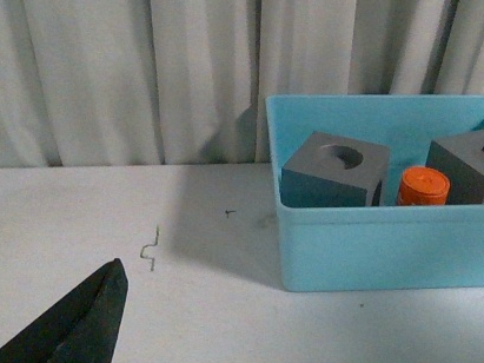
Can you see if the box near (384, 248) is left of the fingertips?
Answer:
No.
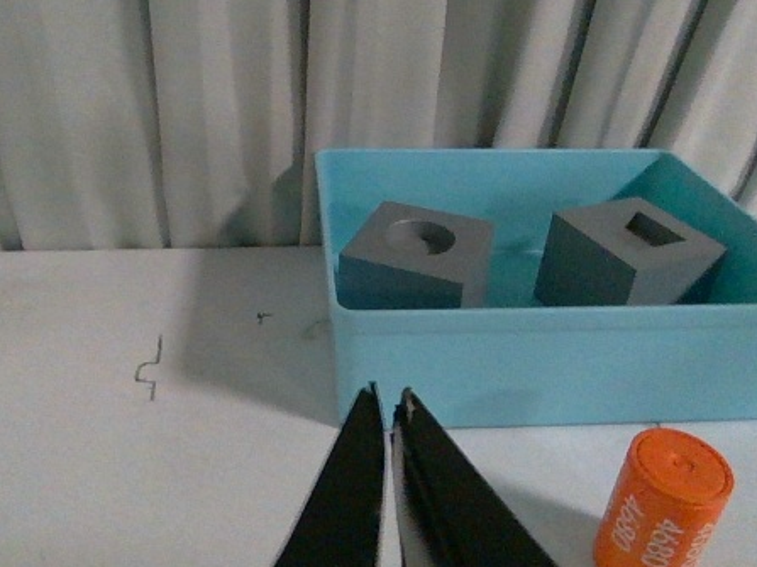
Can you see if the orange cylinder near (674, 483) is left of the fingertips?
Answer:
No.
